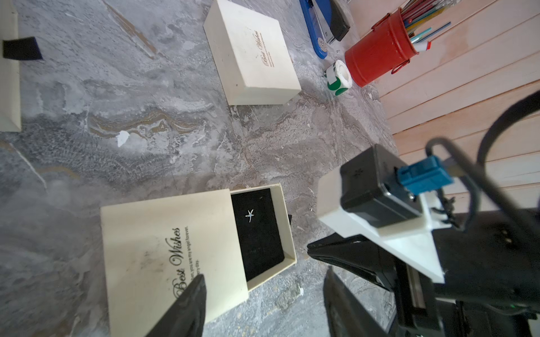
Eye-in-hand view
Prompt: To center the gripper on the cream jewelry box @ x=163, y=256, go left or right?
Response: left

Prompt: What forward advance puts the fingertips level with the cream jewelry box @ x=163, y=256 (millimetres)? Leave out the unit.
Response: 17

